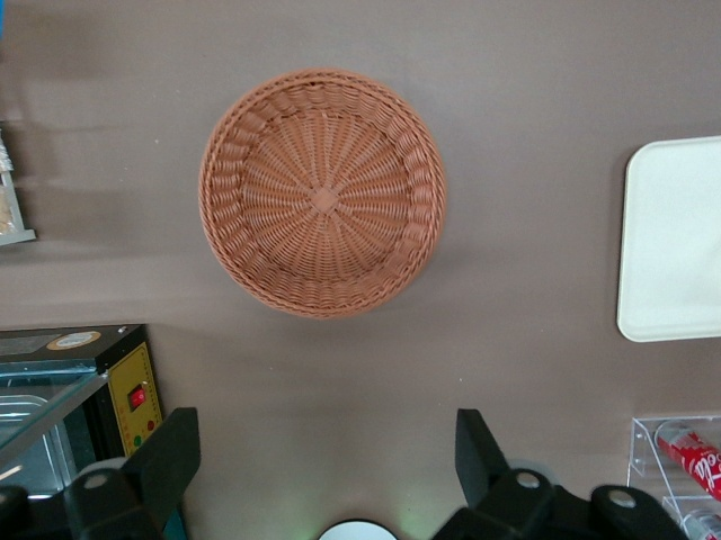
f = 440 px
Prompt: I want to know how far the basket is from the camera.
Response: 22.0 inches

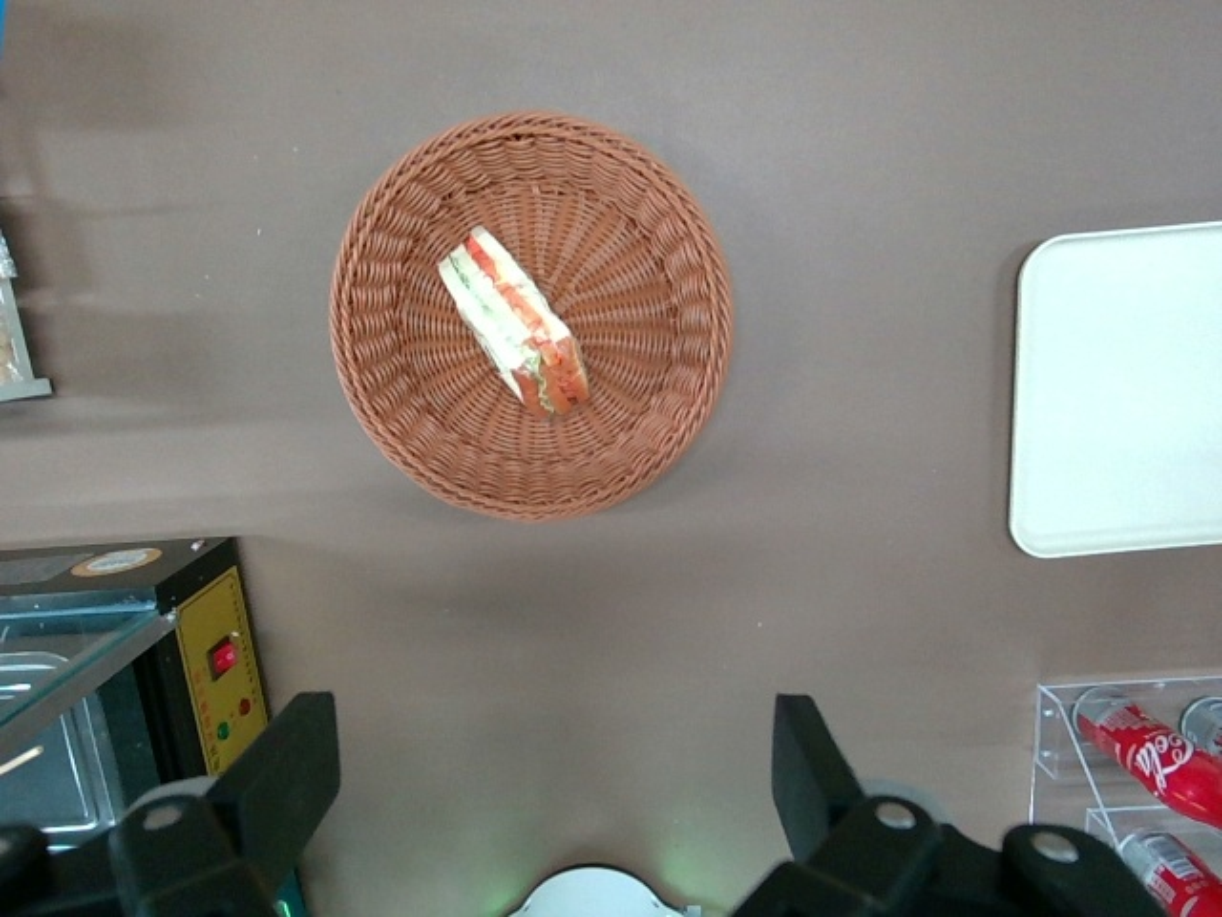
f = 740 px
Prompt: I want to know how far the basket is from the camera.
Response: 22.3 inches

